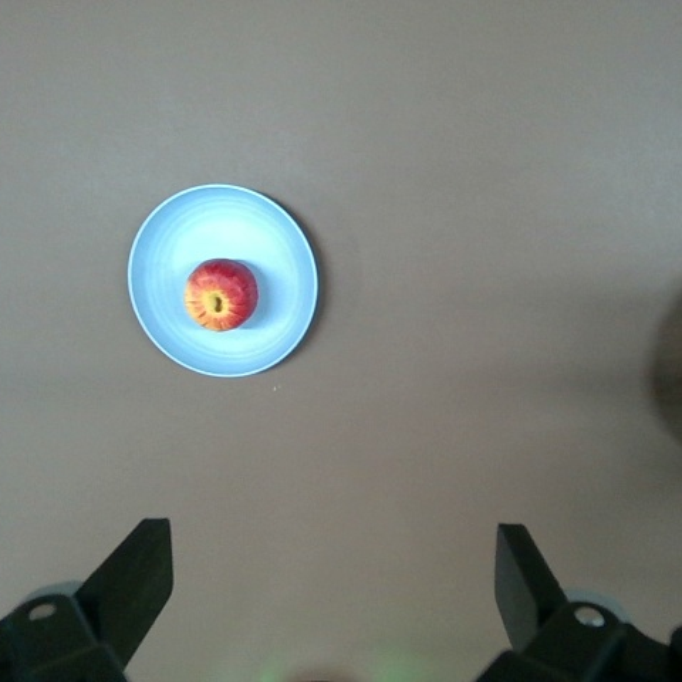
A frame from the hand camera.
| lateral correction for the apple | Left. |
